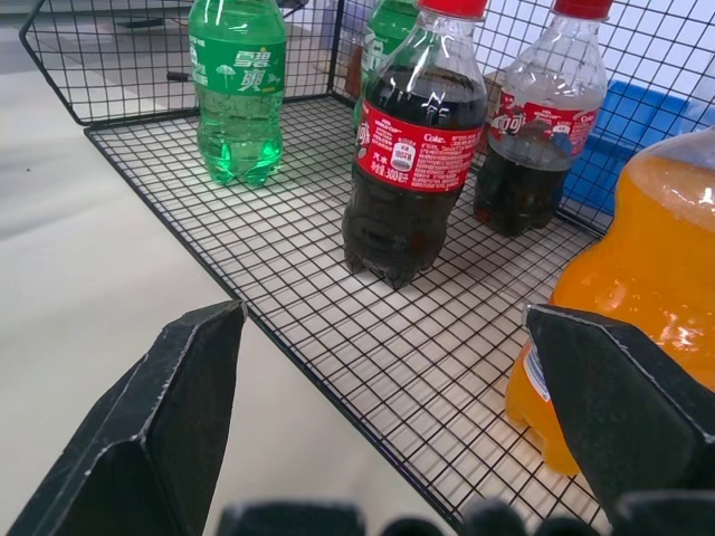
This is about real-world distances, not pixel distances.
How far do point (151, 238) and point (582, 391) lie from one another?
270 mm

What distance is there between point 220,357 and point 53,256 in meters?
0.234

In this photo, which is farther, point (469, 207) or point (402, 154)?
point (469, 207)

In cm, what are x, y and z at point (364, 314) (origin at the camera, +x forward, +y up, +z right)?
(26.0, -2.7, 0.8)

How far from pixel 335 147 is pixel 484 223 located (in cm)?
16.2

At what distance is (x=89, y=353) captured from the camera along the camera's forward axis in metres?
0.212

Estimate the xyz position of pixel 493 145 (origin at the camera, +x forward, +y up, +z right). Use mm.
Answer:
(320, 90, 104)

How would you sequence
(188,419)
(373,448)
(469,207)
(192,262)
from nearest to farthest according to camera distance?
1. (188,419)
2. (373,448)
3. (192,262)
4. (469,207)

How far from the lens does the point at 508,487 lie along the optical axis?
191 millimetres

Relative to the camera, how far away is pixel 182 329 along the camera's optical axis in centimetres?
7.6

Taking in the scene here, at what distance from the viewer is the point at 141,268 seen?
261 mm

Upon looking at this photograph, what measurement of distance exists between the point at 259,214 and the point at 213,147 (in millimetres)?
62

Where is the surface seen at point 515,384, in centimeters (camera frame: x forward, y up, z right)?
(20.9, -5.5, 7.9)

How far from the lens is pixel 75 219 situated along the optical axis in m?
0.289

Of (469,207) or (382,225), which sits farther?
(469,207)

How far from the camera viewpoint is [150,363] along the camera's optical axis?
0.068 m

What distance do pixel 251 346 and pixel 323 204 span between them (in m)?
0.152

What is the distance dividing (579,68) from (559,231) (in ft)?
0.435

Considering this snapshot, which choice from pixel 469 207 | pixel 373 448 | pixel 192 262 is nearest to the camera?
pixel 373 448

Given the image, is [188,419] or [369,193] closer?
[188,419]

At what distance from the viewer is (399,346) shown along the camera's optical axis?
24.5cm

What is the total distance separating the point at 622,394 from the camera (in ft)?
0.230

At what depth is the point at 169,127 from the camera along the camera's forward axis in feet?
1.346
